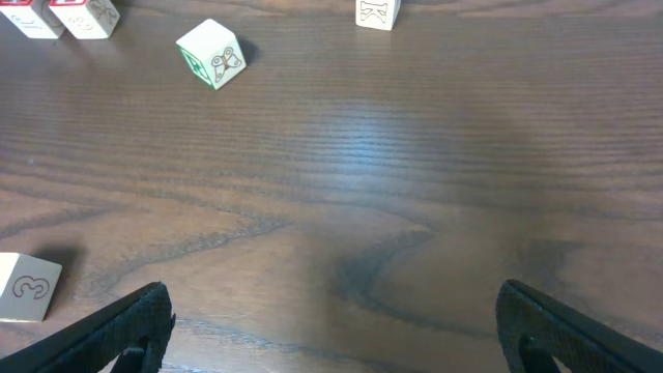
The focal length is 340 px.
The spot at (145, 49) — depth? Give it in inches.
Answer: about 10.5 inches
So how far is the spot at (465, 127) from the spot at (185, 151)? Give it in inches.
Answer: about 7.1 inches
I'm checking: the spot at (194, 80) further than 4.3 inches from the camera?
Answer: yes
